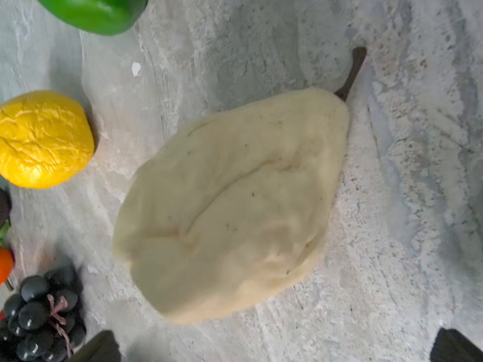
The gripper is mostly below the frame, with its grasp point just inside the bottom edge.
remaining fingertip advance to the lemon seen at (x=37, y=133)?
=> 4.5 in.
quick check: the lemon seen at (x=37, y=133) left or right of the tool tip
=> Left.
